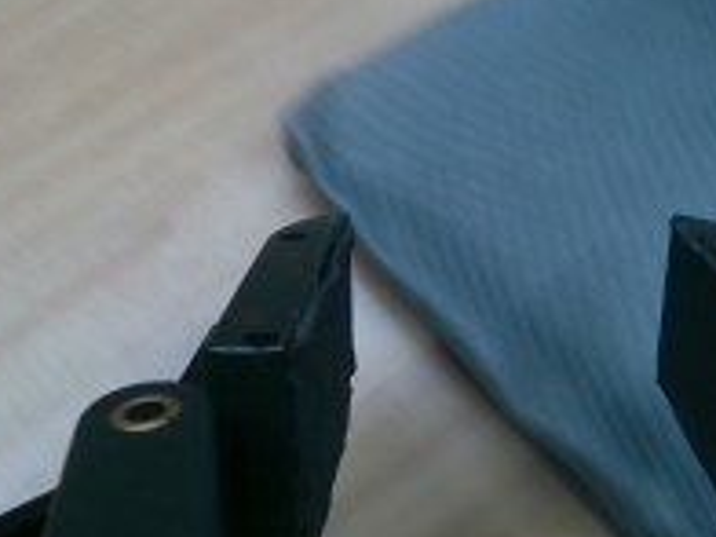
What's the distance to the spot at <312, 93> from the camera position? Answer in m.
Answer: ~0.144 metres
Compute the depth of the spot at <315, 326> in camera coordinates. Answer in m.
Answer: ~0.080 metres
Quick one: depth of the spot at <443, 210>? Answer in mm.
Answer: ~133 millimetres
